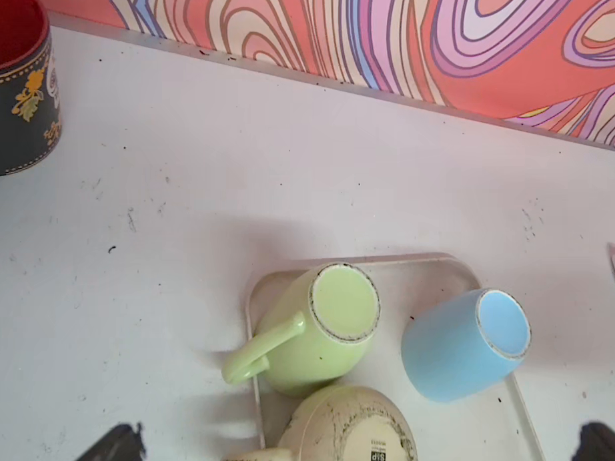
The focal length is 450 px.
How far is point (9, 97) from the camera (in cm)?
31.4
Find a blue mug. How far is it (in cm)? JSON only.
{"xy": [467, 342], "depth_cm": 36.9}
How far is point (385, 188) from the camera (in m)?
0.54
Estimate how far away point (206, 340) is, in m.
0.37
